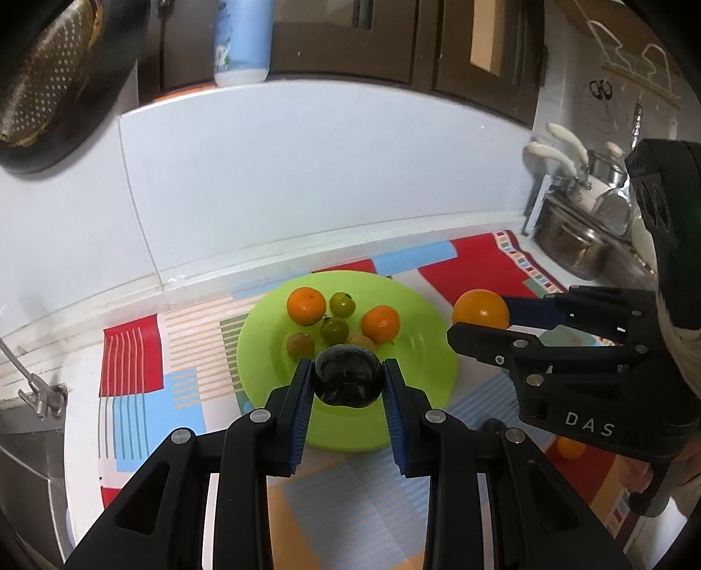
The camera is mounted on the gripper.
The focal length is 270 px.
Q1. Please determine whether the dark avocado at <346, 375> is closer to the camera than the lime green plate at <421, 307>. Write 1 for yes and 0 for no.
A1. 1

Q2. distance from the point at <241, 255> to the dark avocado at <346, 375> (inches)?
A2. 9.7 inches.

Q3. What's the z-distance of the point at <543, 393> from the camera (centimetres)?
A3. 6.8 centimetres.

